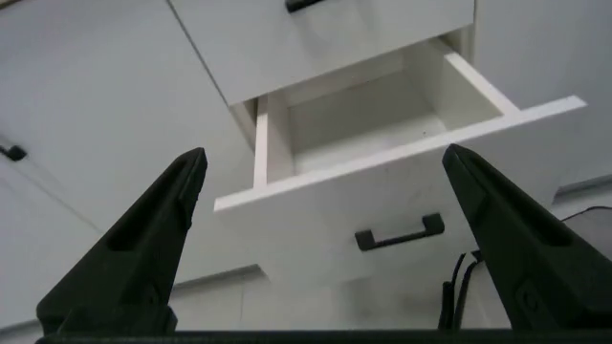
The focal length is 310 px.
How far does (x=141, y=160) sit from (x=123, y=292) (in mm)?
532

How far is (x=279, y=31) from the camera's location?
41.9 cm

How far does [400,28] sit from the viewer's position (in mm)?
428

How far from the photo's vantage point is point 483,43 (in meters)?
0.451

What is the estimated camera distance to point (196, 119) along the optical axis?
1.624 ft

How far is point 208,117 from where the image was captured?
1.622ft

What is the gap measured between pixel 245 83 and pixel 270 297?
0.535m

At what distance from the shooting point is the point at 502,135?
0.929 ft

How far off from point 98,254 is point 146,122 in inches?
18.64

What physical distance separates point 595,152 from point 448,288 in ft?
1.312

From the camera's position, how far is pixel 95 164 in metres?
0.537

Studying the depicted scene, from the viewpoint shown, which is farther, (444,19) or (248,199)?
(444,19)

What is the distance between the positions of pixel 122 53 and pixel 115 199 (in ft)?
0.973

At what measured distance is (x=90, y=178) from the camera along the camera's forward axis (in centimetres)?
55.6

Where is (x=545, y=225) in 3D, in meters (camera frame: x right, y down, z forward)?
(0.068, 0.014, 0.087)

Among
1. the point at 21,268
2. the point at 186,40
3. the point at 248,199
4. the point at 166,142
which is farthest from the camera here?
the point at 21,268

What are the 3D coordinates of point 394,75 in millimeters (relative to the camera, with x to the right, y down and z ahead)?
(200, -226, 690)

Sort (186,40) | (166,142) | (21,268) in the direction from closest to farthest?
(186,40), (166,142), (21,268)

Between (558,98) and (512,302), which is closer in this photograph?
(512,302)

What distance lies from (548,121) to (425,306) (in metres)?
0.513

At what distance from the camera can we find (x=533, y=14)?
43.1 centimetres

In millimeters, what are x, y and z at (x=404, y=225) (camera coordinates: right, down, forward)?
(119, 59, 370)

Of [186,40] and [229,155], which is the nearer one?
[186,40]
